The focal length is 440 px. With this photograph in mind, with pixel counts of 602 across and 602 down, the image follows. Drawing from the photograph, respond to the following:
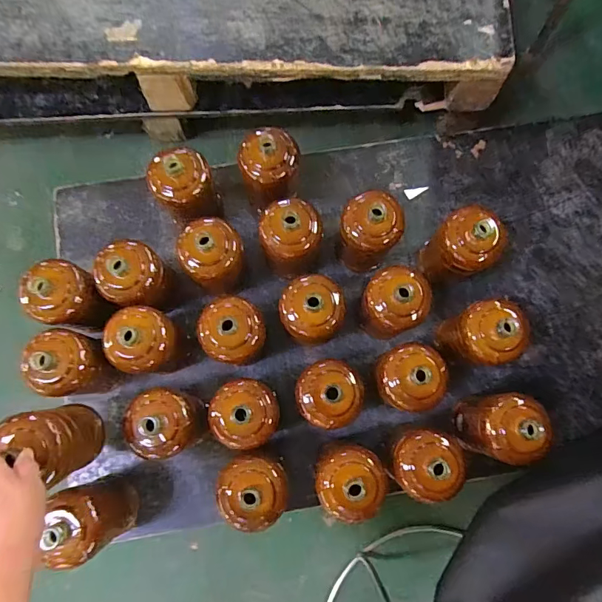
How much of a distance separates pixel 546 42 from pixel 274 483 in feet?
3.282

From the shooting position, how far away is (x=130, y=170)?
908mm

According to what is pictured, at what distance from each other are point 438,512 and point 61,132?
1034 millimetres

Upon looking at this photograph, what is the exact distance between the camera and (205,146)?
3.063 feet

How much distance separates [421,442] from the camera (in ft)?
1.996

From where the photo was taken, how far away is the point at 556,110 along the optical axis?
96.3 centimetres

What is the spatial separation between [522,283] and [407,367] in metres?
0.335

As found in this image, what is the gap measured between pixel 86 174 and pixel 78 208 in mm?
157

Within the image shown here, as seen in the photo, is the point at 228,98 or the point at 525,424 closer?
the point at 525,424

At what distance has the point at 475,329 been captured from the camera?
2.029ft

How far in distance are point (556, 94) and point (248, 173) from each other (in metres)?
0.759

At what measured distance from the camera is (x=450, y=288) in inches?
30.72

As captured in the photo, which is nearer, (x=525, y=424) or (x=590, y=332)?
(x=525, y=424)

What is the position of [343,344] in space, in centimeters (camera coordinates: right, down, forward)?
(7.2, 7.4, 75.7)

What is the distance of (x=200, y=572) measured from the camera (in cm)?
77.8

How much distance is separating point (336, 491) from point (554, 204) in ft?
2.110

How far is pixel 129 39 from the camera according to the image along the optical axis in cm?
72.7

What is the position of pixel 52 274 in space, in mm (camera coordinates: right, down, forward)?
(-338, -36, 604)

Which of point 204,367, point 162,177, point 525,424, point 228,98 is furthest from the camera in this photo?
point 228,98

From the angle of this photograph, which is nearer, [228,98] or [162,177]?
[162,177]

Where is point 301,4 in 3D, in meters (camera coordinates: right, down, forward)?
(0.001, -0.505, 0.757)

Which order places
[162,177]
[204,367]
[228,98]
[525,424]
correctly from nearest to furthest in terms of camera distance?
[525,424], [162,177], [204,367], [228,98]

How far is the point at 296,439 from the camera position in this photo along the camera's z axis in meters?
0.740
